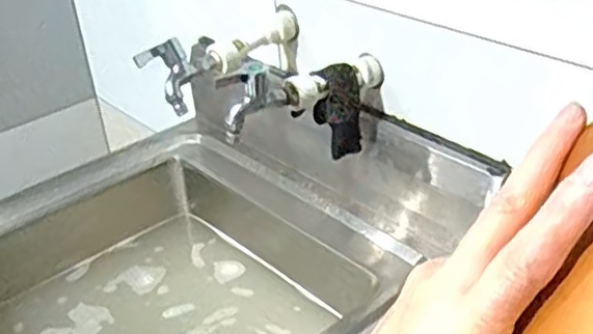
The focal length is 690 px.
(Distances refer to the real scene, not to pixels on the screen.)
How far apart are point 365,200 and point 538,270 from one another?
71.2 centimetres

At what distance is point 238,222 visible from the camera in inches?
42.40

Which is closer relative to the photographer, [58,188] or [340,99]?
[340,99]

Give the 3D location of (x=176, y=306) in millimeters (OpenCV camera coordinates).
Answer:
(-171, 198, 983)

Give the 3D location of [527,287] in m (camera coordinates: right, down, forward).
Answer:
(0.077, 0.040, 0.229)

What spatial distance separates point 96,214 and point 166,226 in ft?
0.407

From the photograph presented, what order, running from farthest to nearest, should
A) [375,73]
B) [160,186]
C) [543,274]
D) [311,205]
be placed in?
[160,186]
[311,205]
[375,73]
[543,274]

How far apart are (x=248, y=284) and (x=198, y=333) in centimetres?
12.4

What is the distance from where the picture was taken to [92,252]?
3.548 feet

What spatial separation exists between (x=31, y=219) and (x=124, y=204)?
5.54 inches

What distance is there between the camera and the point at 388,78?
2.925ft

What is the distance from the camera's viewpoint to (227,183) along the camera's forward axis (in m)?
1.116

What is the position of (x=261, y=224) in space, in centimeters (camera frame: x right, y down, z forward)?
(-5.3, 8.7, 104.7)

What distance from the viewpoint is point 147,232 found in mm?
1134

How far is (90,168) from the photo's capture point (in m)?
1.097

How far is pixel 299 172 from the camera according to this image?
101.4cm

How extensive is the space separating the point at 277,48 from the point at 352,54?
0.123 m

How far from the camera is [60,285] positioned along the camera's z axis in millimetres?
1022

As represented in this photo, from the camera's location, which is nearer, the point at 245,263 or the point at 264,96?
the point at 264,96

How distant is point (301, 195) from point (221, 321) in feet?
0.689

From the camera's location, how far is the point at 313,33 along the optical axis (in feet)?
3.218

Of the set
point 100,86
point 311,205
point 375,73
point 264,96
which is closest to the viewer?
point 264,96

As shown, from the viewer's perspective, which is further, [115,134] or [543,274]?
[115,134]
